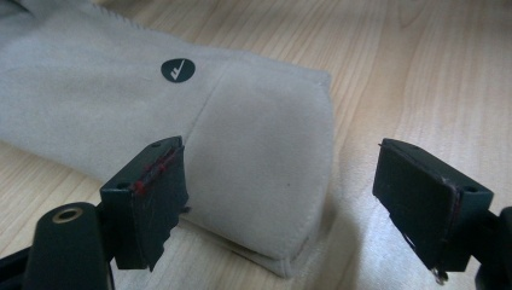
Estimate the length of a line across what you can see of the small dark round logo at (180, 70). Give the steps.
Actual size ≈ 1.8 cm
Edge pixels: (162, 73), (195, 68)
Size in pixels = √((195 − 162)² + (73 − 68)²) = 33 px
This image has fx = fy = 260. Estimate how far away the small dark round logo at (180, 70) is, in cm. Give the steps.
Distance = focal length × actual size ÷ size in pixels = 260 × 1.8 ÷ 33 = 14.2 cm
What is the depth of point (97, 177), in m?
0.106
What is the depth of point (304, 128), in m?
0.113
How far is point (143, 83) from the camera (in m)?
0.138
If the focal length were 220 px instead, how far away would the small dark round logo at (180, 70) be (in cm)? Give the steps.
Distance = focal length × actual size ÷ size in pixels = 220 × 1.8 ÷ 33 = 12.0 cm
